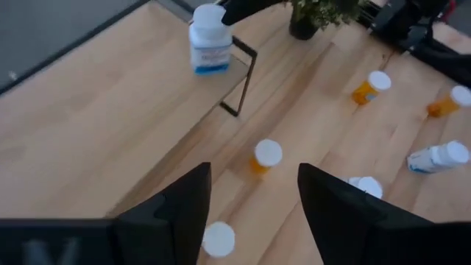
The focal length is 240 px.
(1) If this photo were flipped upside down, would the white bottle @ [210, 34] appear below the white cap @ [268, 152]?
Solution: yes
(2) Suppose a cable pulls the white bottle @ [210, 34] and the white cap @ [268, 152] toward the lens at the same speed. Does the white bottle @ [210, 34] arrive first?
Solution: yes
